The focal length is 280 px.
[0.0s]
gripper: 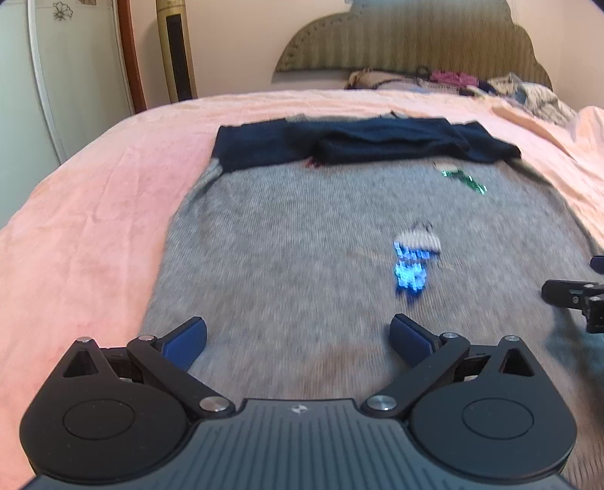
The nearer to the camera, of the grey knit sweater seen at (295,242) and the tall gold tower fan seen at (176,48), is the grey knit sweater.
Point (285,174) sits 27.1 cm from the camera.
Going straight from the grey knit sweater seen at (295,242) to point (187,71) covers 122.5 cm.
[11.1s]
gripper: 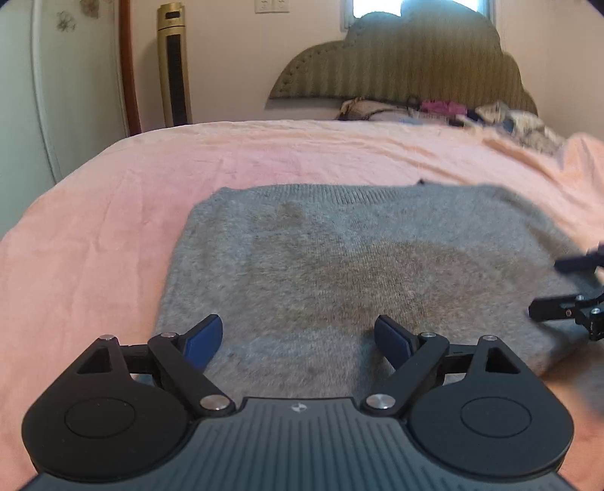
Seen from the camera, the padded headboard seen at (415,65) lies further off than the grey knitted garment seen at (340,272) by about 103.7 cm.
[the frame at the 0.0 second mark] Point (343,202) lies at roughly 23.4 cm from the camera.
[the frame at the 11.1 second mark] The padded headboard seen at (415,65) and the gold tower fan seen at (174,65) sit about 126.0 cm from each other.
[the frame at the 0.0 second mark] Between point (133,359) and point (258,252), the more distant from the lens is point (258,252).
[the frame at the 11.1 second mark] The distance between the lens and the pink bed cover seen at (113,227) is 26.0 cm.
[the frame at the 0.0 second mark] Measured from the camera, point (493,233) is 19.9 cm away.
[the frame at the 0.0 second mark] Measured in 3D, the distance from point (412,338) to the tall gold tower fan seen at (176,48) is 134.7 cm.
